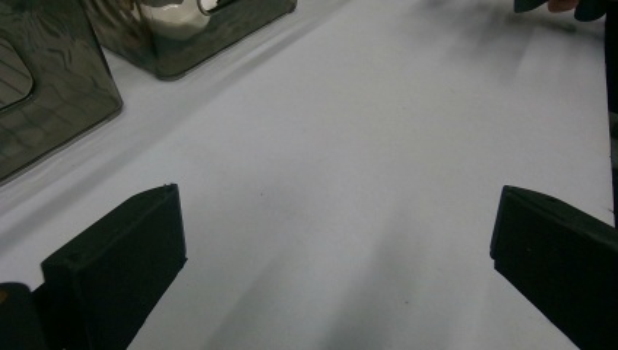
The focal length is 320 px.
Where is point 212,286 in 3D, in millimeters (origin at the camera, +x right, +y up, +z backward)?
(-39, -44, -126)

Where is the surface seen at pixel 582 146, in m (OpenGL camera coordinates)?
(0.183, 0.019, -0.210)

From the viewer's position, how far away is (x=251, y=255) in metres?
0.136

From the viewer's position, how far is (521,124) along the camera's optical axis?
217 millimetres

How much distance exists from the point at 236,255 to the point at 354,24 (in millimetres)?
232

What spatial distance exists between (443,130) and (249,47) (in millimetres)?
150

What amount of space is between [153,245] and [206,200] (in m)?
0.081

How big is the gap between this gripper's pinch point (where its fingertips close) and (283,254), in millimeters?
42

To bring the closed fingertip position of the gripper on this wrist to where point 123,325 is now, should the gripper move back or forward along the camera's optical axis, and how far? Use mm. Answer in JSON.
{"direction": "back", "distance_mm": 52}

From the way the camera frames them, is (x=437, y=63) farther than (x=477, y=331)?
Yes

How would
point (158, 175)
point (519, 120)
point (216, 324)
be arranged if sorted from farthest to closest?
point (519, 120), point (158, 175), point (216, 324)

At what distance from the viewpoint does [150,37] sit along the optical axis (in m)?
0.178

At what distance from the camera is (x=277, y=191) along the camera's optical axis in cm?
15.8

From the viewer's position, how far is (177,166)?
0.526ft

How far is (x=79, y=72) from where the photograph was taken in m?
0.147

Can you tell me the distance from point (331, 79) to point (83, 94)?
14.7cm

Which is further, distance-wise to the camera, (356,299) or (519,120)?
(519,120)

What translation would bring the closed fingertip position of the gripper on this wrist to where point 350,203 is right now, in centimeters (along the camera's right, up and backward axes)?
(1.1, -0.7, -4.6)

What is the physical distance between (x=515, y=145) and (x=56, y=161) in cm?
26.2

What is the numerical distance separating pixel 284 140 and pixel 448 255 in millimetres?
103

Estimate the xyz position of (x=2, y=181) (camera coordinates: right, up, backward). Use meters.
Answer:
(-0.138, -0.003, -0.142)

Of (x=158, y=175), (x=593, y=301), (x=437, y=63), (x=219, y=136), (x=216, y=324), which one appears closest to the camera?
(x=593, y=301)

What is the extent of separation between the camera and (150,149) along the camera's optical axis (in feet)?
0.543

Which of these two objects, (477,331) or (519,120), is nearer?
(477,331)

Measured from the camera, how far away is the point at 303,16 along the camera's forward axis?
27.6 cm

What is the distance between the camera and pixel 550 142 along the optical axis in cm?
20.9

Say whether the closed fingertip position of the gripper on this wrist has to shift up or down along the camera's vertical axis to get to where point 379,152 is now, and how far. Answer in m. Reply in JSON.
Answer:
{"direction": "up", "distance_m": 0.021}
